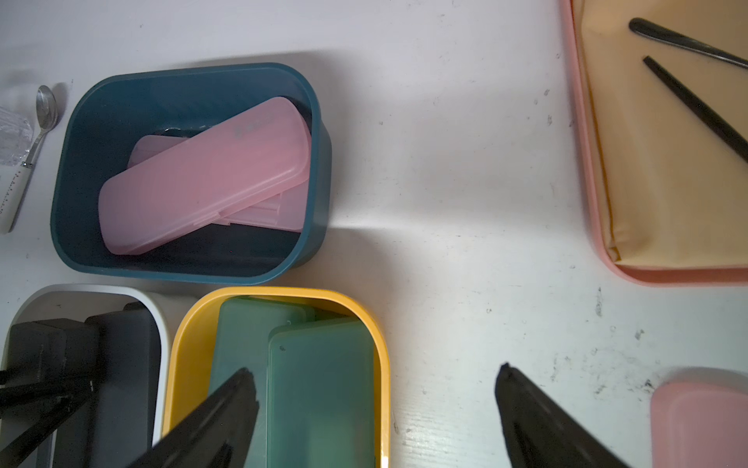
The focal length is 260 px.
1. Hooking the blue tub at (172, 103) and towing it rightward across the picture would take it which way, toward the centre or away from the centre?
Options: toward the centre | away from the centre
toward the centre
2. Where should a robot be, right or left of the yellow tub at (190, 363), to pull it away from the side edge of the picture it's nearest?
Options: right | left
right
